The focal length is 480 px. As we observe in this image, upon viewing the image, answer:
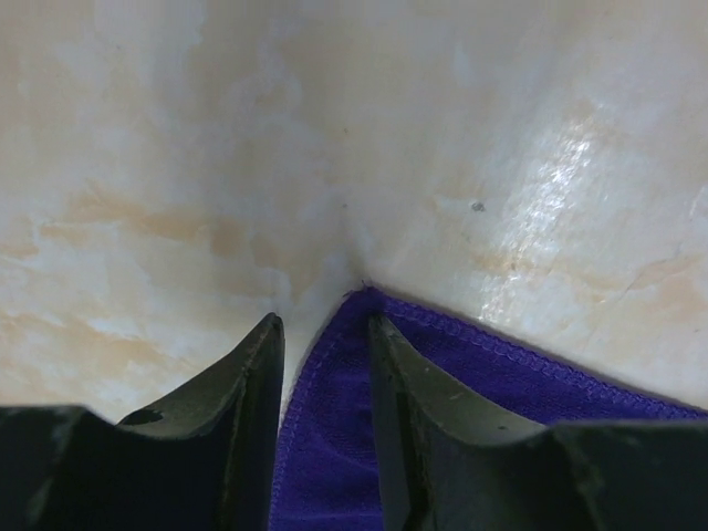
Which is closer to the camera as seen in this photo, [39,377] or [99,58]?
[99,58]

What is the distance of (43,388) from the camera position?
0.169 metres

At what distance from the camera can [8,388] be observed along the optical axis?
0.169 metres

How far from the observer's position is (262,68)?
4.49 inches

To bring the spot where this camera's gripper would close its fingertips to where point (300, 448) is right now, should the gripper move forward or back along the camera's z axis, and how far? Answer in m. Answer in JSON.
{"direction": "forward", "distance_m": 0.023}

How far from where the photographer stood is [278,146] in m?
0.123

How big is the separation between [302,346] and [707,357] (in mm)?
128

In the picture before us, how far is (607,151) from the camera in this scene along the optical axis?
123 millimetres

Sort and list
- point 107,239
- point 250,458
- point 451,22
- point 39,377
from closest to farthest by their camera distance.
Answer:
point 250,458
point 451,22
point 107,239
point 39,377

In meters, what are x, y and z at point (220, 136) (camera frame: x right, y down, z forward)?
(-0.035, -0.034, 0.123)

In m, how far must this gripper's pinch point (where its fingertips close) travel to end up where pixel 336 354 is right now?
0.011

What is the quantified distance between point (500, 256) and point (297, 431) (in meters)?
0.093

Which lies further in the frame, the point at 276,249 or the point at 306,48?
the point at 276,249

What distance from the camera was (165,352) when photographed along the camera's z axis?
0.521ft

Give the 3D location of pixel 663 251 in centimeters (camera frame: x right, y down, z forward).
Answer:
(8.5, -0.4, 13.7)

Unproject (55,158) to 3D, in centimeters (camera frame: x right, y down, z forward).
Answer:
(-8.2, -2.9, 12.6)

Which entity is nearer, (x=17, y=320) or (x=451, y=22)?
(x=451, y=22)

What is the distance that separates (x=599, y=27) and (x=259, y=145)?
0.274 feet

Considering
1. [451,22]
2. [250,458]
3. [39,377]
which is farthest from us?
[39,377]

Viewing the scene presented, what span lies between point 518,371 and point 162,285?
0.116 metres

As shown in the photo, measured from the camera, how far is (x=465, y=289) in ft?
0.472

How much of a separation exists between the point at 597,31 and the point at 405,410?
9.4 centimetres

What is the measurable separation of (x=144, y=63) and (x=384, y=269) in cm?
8.3

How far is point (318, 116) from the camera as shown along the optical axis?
4.71 inches

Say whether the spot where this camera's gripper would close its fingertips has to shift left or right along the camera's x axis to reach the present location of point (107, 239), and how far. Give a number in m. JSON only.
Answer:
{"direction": "left", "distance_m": 0.064}

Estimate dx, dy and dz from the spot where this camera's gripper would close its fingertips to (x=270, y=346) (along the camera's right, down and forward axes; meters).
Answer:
(-0.011, 0.001, -0.033)

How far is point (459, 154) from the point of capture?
0.124 m
